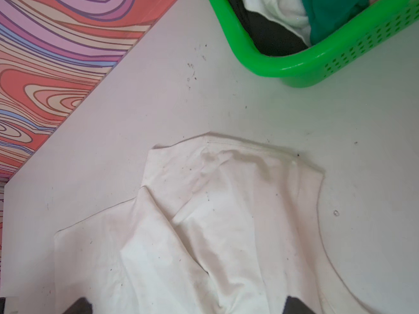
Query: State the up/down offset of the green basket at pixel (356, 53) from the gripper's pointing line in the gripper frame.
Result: Up by 10.4 cm.
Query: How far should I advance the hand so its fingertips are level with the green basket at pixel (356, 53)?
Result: 18.7 cm.
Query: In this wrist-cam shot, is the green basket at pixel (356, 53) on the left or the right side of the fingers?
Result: Right.
